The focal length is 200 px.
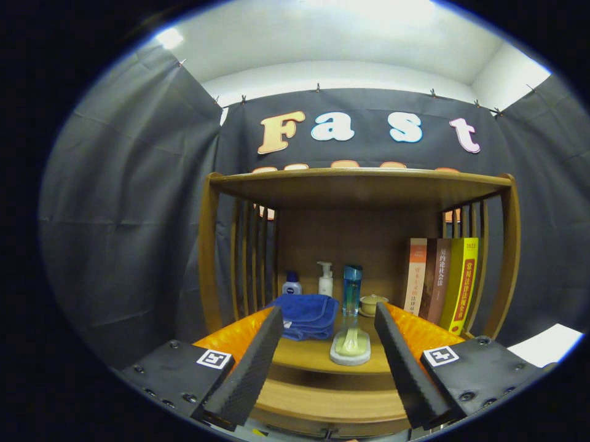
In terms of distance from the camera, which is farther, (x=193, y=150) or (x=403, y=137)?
(x=193, y=150)

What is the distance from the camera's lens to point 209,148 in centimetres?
133.3

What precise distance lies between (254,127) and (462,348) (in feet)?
5.144

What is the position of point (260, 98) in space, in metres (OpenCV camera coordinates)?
(-0.336, -1.175, 1.381)

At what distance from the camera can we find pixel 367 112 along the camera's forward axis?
107.0cm

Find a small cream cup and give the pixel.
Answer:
(372, 304)

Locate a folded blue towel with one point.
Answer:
(306,317)

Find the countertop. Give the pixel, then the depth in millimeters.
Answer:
(308,358), 321 millimeters

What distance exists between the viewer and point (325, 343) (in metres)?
0.383

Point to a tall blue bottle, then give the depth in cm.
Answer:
[351, 290], 55.9 cm

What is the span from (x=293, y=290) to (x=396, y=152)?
3.185 ft

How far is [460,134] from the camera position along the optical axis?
0.845 m

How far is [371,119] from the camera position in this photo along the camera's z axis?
105.2 cm

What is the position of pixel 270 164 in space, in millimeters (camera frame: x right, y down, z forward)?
(-159, -398, 1203)

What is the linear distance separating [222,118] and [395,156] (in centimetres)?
143.8

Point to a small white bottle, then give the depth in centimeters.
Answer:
(292, 285), 63.9 centimeters

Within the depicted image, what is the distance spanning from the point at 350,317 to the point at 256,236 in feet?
1.327

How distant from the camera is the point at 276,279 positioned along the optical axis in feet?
2.287

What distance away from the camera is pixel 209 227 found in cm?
40.1

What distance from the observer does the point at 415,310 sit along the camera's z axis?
0.383m

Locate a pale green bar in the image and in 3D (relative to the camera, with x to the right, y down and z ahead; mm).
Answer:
(350, 347), at (96, 277, 302)

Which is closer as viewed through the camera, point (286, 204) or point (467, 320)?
point (467, 320)

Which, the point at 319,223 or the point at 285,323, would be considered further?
the point at 319,223
